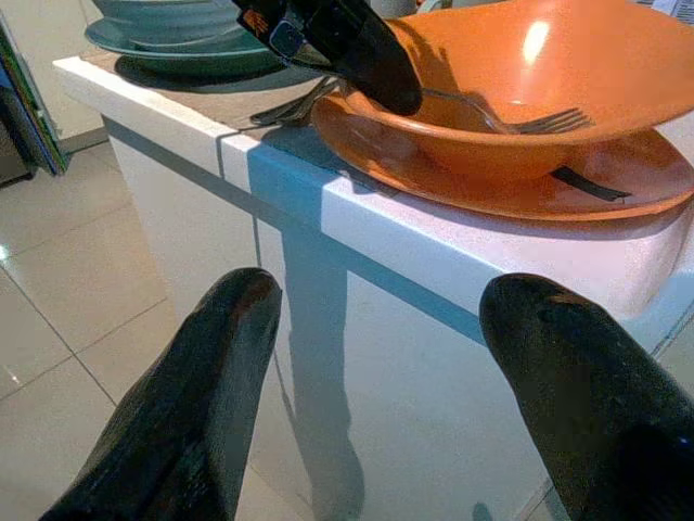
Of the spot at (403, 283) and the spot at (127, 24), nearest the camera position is the spot at (403, 283).
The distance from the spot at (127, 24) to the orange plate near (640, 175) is 384 mm.
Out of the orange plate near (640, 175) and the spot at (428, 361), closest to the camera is the orange plate near (640, 175).
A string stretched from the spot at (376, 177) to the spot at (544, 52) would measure 153 mm.
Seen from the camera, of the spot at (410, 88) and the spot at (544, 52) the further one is the spot at (544, 52).
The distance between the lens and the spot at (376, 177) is 230 mm.
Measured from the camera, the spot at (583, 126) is 247 mm away.
